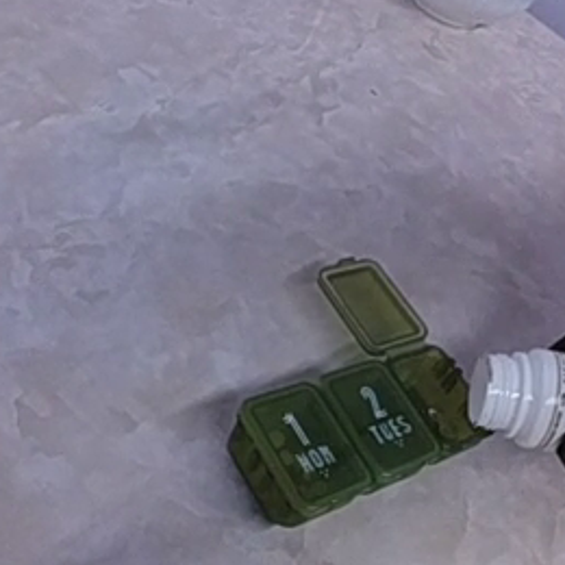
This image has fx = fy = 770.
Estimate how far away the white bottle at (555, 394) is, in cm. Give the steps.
Actual size ≈ 3.2 cm
Opposite edges: (546, 449), (562, 353)
Size in pixels = √((562 - 546)² + (449 - 353)²) = 97 px
Depth = focal length · actual size / size in pixels = 770 · 3.2 / 97 = 25.4 cm
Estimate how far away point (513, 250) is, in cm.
36.7
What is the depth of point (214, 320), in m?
0.279
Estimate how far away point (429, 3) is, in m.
0.515
